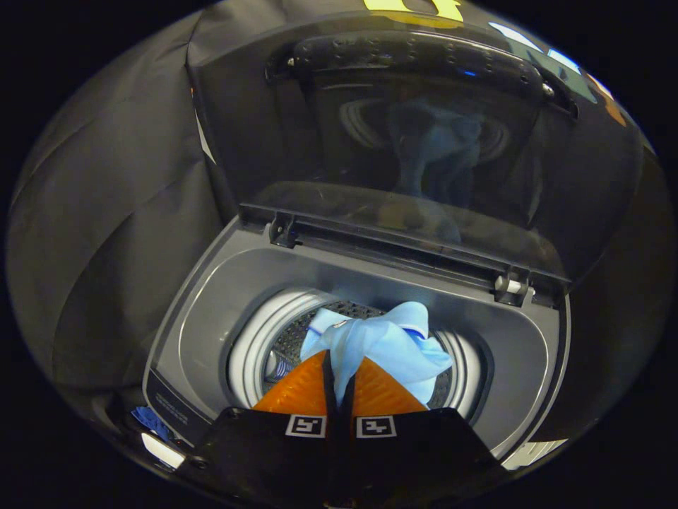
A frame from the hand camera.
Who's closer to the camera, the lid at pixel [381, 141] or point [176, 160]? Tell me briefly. the lid at pixel [381, 141]
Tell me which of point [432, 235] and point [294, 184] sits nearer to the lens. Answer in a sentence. Point [432, 235] is closest.
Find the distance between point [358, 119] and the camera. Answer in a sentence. It's about 14.5 cm away.
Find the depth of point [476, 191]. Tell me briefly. Depth: 15.4 cm.
